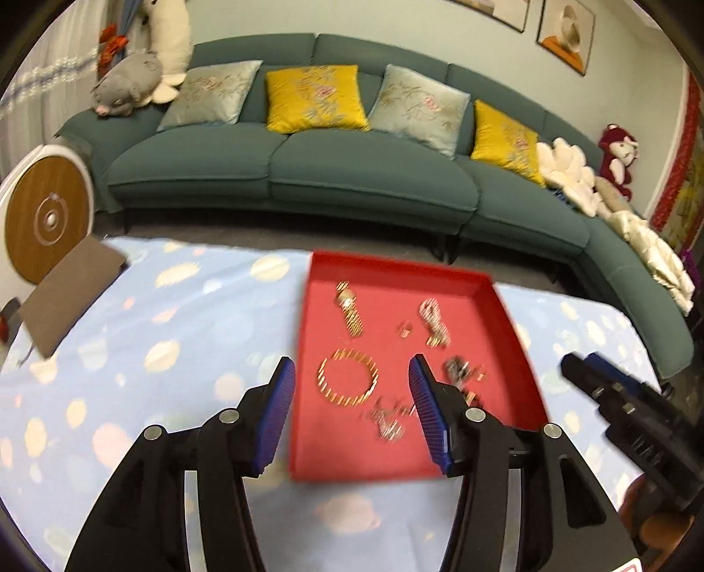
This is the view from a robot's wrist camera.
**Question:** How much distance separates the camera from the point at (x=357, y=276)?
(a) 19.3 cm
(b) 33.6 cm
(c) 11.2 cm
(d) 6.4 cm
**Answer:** b

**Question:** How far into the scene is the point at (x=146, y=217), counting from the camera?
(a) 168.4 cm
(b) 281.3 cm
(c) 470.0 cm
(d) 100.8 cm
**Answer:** d

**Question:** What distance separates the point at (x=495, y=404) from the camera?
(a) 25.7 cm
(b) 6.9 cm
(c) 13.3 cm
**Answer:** a

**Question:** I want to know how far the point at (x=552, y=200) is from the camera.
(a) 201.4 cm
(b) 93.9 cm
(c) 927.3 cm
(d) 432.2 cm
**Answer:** b

